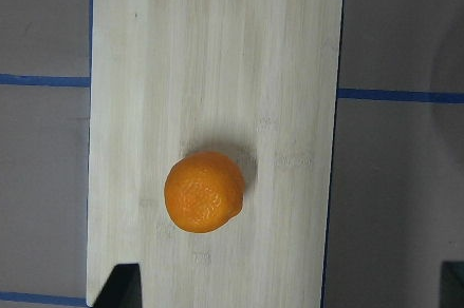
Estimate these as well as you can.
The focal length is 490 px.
Is the orange still farther away than 0.1 m along the line the tool tip is pointing? (Y/N)
Answer:
Y.
Determine the left-right offset of the orange from the fingertips.
Answer:
0.051 m left.
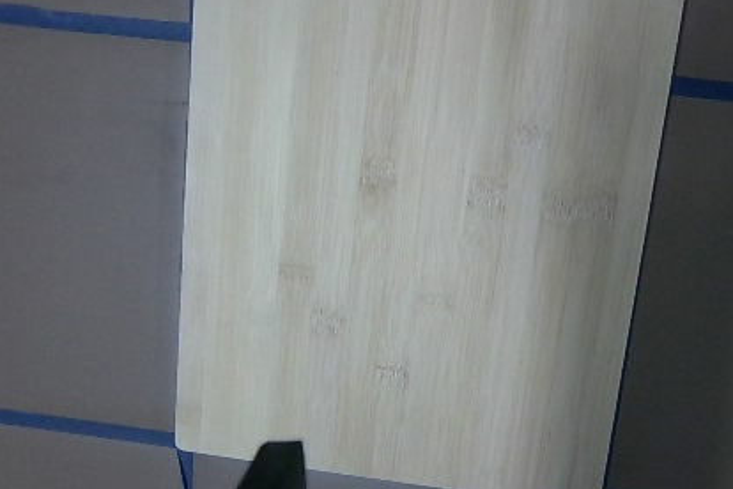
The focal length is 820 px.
Is the light wooden cutting board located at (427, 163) still farther away than 0.2 m along the line the tool tip is pointing? (Y/N)
Answer:
Y.
Determine the left-right offset of the light wooden cutting board from the fingertips.
Answer:
0.044 m left.
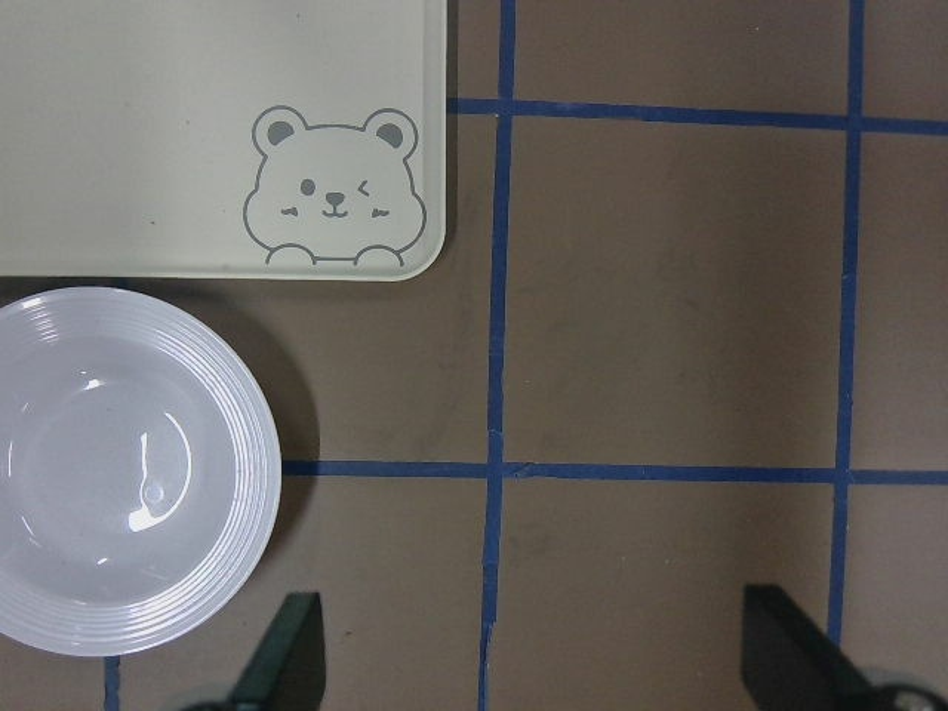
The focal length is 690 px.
Is the plate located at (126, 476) still farther away than 0.64 m along the line the tool tip is pointing? (Y/N)
Answer:
N.
Determine the left-right offset of the plate from the fingertips.
Answer:
0.237 m left.
